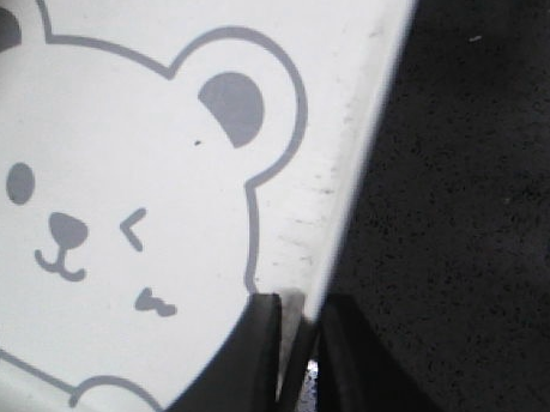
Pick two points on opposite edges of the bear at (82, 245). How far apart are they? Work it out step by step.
Real size ~ 8.3 cm
Endpoints: (48, 385), (131, 50)
Size in pixels = sqrt((131 - 48)**2 + (385 - 50)**2) = 345 px
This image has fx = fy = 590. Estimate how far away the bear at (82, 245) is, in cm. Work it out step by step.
Depth = focal length * real size / size in pixels = 590 * 8.3 / 345 = 14.2 cm
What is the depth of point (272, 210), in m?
0.124
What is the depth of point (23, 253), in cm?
14.4
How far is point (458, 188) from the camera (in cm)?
24.4
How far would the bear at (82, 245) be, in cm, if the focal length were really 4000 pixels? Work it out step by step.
Depth = focal length * real size / size in pixels = 4000 * 8.3 / 345 = 96.2 cm
